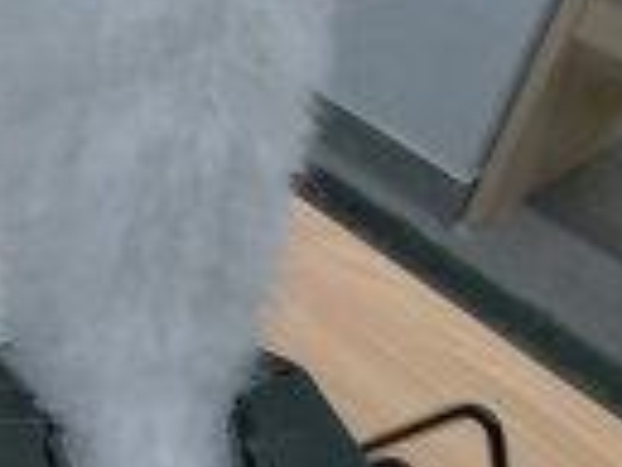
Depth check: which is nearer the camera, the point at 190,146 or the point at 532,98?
the point at 190,146
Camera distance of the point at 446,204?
1.65 meters
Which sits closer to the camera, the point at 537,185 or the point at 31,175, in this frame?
the point at 31,175
